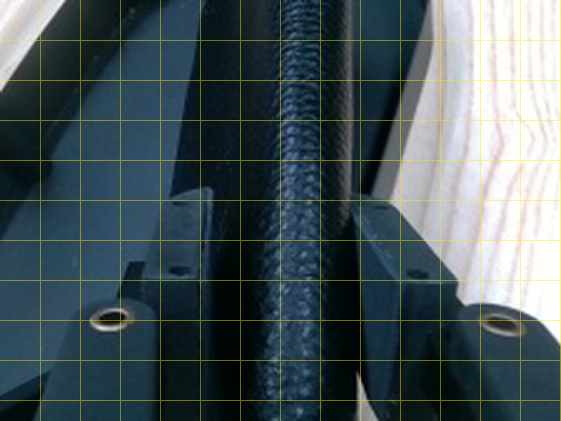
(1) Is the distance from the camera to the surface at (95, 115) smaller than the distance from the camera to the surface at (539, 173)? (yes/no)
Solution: no
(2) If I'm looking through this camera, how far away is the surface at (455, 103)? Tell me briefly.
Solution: It's 0.195 m away.
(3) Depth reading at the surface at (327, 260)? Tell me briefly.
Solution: 0.092 m, roughly.
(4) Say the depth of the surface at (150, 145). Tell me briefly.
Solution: Its depth is about 0.216 m.
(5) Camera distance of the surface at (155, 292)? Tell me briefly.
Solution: Somewhere near 0.075 m.
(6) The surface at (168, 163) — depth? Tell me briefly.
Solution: Depth: 0.209 m.
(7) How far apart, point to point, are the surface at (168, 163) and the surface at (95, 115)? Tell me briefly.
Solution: Roughly 0.050 m in a straight line.
